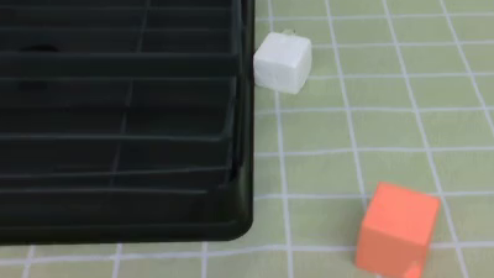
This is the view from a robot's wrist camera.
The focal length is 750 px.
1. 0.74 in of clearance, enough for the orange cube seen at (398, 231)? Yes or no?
No
